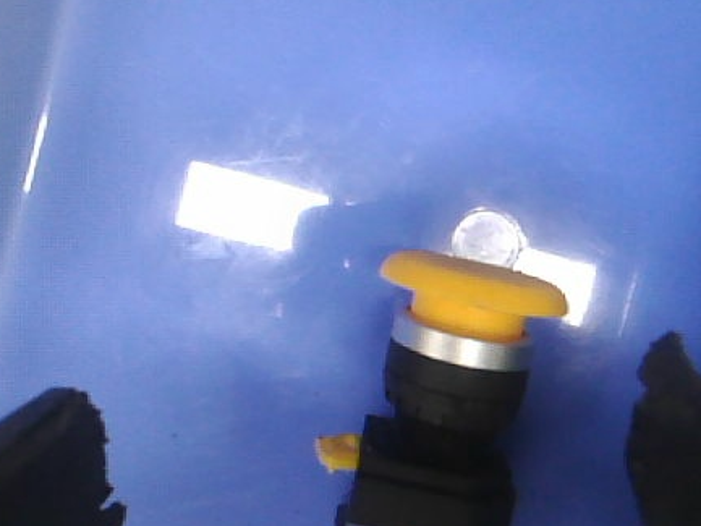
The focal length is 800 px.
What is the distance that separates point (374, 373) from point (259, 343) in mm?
27

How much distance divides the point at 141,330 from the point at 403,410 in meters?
0.065

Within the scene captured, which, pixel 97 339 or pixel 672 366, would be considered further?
pixel 97 339

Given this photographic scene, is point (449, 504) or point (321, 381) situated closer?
point (449, 504)

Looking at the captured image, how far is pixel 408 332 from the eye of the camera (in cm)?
15.4

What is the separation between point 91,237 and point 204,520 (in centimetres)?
6.9

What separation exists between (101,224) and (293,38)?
0.198ft

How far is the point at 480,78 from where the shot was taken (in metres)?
0.178

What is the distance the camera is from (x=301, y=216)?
0.180 m

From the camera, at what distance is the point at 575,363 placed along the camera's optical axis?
0.581 ft

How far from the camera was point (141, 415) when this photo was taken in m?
0.182

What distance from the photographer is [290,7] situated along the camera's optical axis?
18.0cm

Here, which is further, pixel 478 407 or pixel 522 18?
pixel 522 18

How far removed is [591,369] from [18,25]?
14.3 cm

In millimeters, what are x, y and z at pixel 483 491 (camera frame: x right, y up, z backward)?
(25, -44, -153)

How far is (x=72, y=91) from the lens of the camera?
0.179 m

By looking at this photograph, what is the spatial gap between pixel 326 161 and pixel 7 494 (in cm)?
11.3

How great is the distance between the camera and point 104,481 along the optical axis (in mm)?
112

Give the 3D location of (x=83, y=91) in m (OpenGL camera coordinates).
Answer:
(-0.059, 0.038, -0.179)

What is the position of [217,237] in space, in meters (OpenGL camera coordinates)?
(-0.030, 0.006, -0.181)

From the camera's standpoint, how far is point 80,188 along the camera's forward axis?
18.1cm
